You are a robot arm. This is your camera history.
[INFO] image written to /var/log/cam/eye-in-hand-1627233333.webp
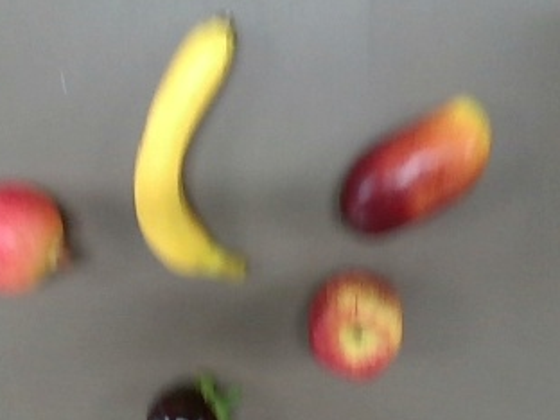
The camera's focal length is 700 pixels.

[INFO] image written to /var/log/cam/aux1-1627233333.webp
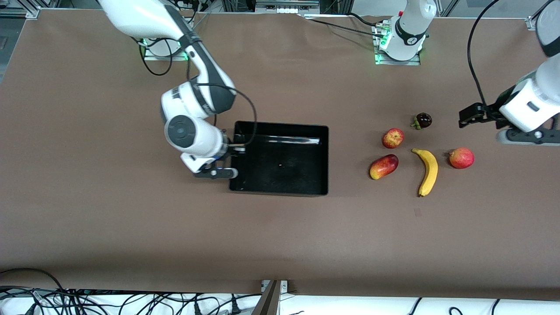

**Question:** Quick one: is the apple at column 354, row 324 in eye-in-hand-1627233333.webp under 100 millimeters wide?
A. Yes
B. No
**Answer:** A

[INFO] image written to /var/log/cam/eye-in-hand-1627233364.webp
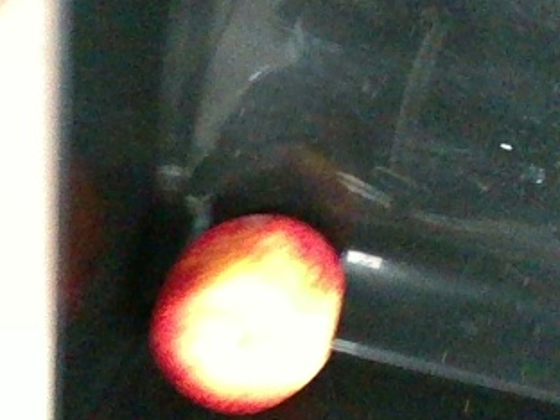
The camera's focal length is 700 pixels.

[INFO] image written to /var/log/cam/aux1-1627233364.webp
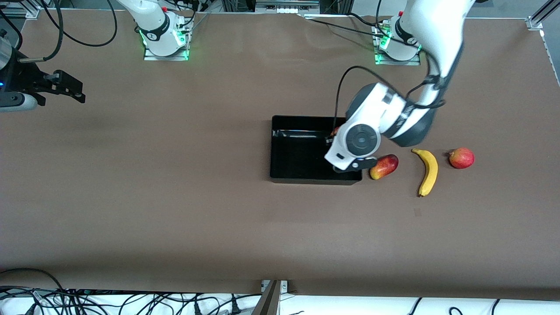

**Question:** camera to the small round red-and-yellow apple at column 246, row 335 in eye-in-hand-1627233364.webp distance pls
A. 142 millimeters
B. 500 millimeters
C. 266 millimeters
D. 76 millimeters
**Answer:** C

